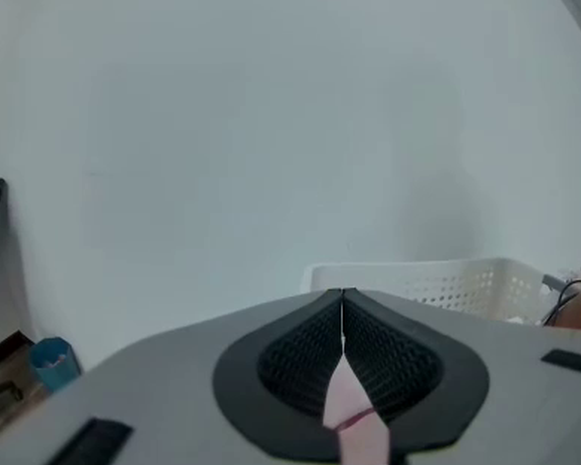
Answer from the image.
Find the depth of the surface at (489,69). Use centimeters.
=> About 35.3 cm
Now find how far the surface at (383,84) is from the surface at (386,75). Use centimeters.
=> About 2.6 cm
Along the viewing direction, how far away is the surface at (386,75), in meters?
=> About 0.413 m
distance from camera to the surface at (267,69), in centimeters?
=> About 45.0 cm
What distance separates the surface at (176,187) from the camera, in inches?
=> About 22.4 in
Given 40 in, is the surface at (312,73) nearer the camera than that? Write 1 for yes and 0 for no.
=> 1
